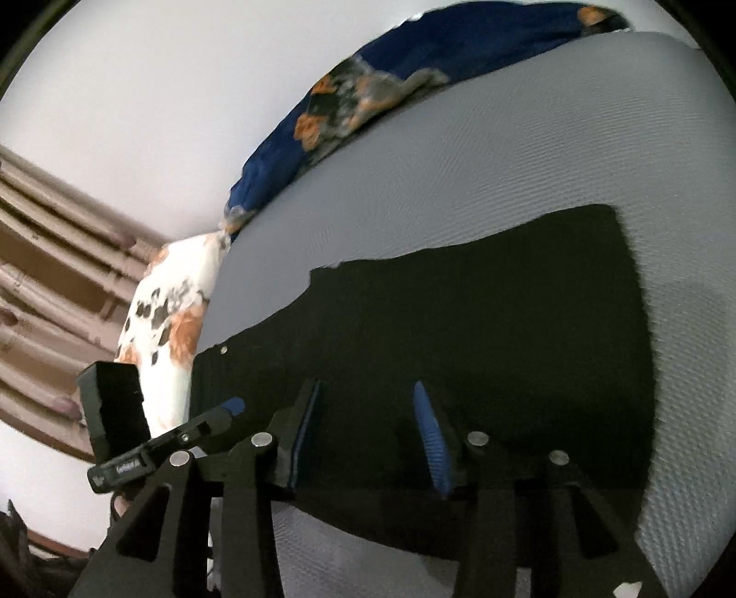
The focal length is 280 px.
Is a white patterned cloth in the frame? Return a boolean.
true
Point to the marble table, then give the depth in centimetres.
not in the image
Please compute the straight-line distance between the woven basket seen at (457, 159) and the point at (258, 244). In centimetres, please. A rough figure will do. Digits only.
can't see any woven basket
